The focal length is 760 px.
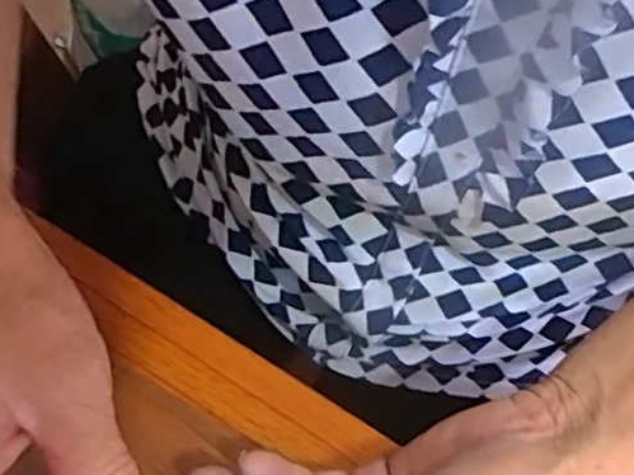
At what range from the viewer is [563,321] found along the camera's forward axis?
38.3 centimetres

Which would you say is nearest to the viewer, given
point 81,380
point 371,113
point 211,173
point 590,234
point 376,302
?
point 81,380

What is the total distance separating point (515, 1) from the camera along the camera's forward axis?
22.3 centimetres

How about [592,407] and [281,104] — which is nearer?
[592,407]

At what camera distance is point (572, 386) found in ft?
0.809

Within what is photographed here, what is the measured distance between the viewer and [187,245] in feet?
1.746

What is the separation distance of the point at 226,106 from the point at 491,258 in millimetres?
129

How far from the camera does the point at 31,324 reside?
0.671ft

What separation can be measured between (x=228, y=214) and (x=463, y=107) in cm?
18.3

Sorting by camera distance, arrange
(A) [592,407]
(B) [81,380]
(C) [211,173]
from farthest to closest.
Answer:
(C) [211,173] → (A) [592,407] → (B) [81,380]

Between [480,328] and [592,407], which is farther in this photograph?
[480,328]

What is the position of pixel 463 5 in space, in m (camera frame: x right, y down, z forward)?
(0.043, -0.067, 0.227)

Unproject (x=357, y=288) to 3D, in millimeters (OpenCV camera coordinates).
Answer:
(20, 25, 365)

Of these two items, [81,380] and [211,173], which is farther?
[211,173]

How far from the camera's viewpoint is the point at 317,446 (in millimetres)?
294

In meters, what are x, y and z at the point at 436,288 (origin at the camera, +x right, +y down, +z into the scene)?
(0.057, 0.025, 0.357)

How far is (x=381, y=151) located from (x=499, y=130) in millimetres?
45

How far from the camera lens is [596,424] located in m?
0.228

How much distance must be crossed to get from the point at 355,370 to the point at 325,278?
72 millimetres

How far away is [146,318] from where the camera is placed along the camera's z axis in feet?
1.055

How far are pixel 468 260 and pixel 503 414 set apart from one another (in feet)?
0.362

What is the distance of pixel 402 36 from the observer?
25.3 centimetres
